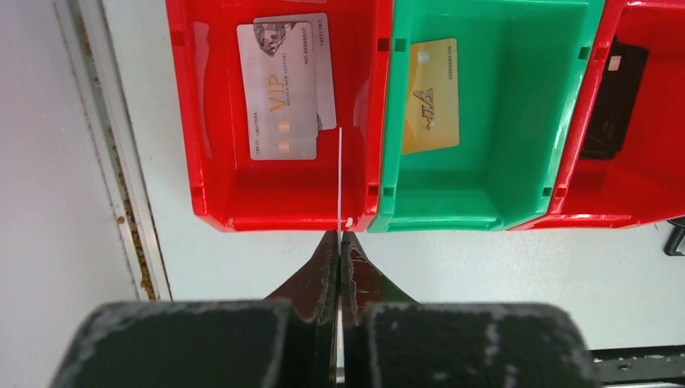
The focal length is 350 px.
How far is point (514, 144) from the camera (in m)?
0.266
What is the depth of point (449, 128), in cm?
29.0
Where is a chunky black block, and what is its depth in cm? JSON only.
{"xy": [615, 97], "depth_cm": 29.0}
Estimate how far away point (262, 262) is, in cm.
33.7
